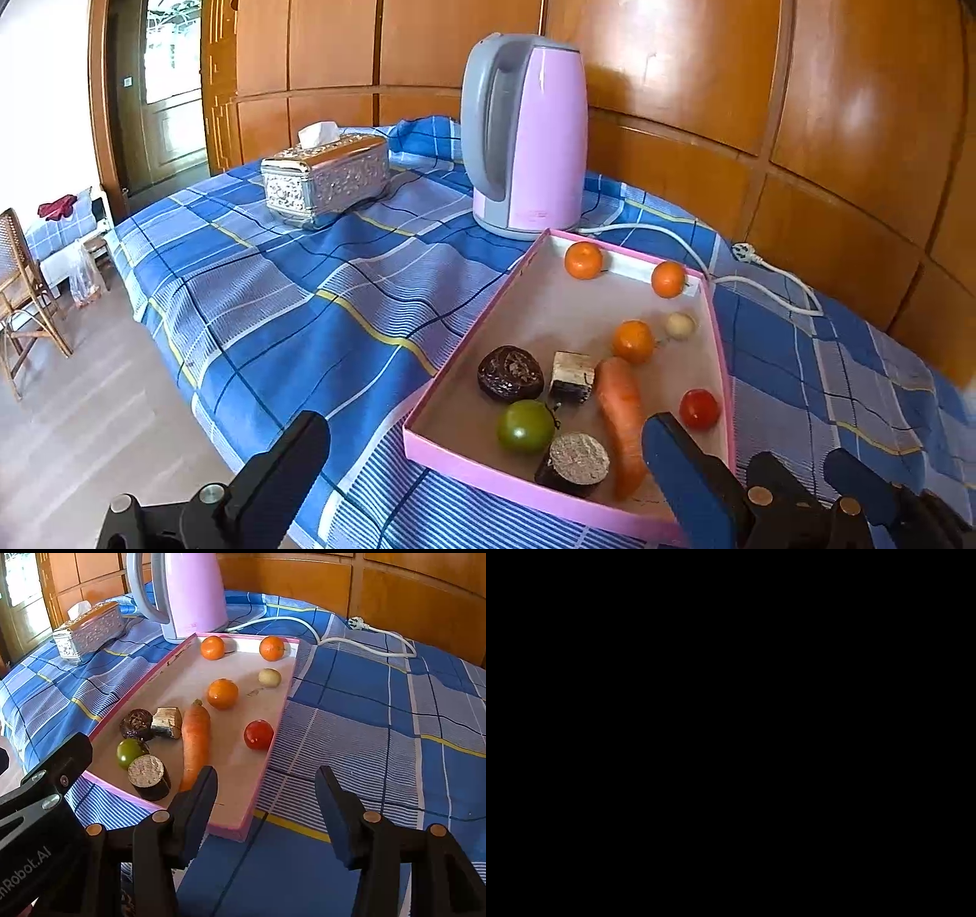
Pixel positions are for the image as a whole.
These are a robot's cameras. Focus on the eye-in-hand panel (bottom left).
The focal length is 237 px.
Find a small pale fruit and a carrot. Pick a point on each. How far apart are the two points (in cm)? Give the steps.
Small pale fruit: pixel (270, 678), depth: about 29.8 cm
Carrot: pixel (195, 743), depth: about 20.8 cm
Gap across the image: about 9.9 cm
Depth gap = 29.8 - 20.8 = 9.0 cm
Distance = sqrt(gap across the image^2 + depth gap^2) = sqrt(9.9^2 + 9.0^2) = 13.4 cm
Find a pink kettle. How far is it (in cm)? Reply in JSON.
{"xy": [189, 581], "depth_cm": 36.2}
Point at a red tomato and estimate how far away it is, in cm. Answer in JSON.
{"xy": [258, 734], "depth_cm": 21.9}
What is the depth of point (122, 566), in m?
0.622
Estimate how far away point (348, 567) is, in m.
0.436
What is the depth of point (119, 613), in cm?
49.1
